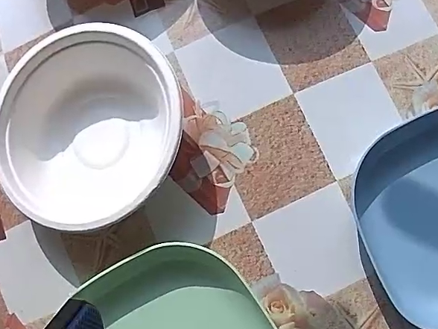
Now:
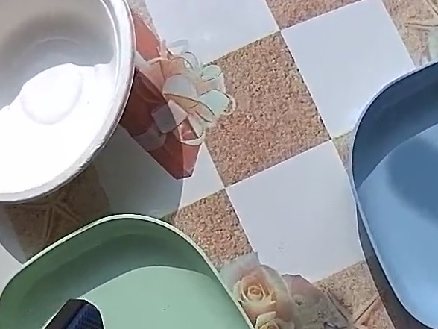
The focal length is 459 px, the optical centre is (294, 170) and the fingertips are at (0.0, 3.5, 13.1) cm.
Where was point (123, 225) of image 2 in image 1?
[168, 252]
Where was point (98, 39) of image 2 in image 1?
[143, 98]
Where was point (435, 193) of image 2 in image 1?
[423, 222]
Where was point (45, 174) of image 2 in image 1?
[102, 211]
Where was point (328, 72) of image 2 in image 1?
[333, 128]
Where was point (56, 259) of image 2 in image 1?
[108, 282]
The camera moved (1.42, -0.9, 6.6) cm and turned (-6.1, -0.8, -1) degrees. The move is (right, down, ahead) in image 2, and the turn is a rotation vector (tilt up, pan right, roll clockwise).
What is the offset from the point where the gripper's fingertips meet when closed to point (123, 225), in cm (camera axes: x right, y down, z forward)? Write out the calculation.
Match in image 1: (168, 252)
Lens distortion: too large to triangulate
Depth ~ 24.8 cm
Right of the camera ~ -9.7 cm
Down from the camera ~ 3.1 cm
From the fingertips = (right, down, depth) - fingertips = (-9.7, 3.1, 24.8) - (0.0, 3.5, 13.1) = (-9.7, -0.4, 11.7) cm
Between the fingers? no
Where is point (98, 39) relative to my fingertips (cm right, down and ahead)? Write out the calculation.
Match in image 1: (143, 98)
Lens distortion: too large to triangulate
Depth ~ 25.8 cm
Right of the camera ~ -12.1 cm
Down from the camera ~ -8.2 cm
From the fingertips = (right, down, depth) - fingertips = (-12.1, -8.2, 25.8) - (0.0, 3.5, 13.1) = (-12.1, -11.7, 12.7) cm
Between the fingers? no
